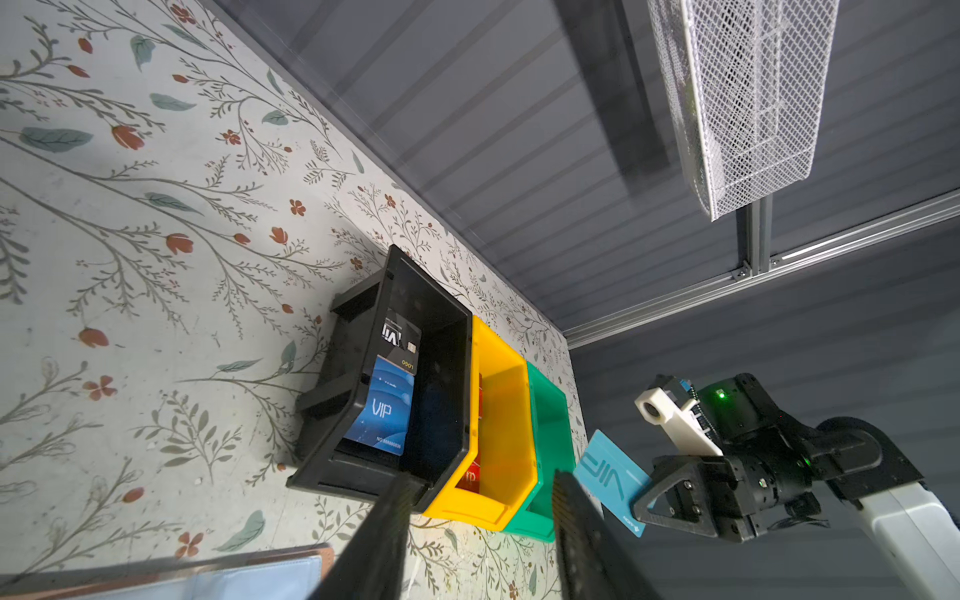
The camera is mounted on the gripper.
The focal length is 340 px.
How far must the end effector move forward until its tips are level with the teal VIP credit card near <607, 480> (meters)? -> 0.16 m.
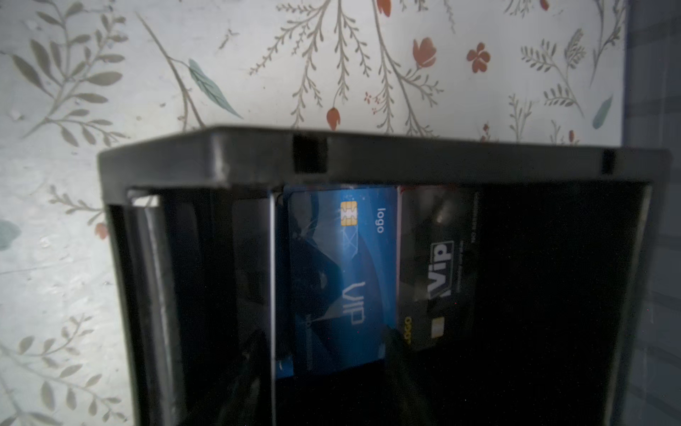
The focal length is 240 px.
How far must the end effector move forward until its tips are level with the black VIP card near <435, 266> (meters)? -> 0.04 m.
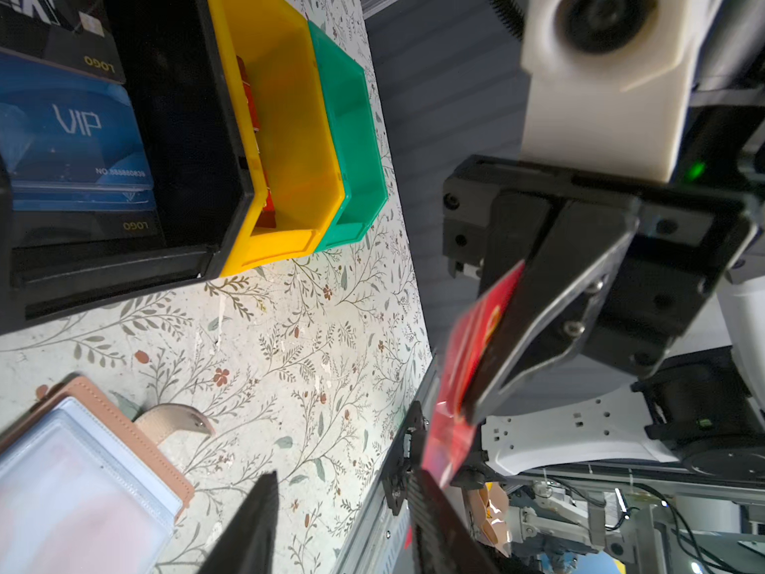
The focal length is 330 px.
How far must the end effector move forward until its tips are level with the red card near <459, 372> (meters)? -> 0.01 m.
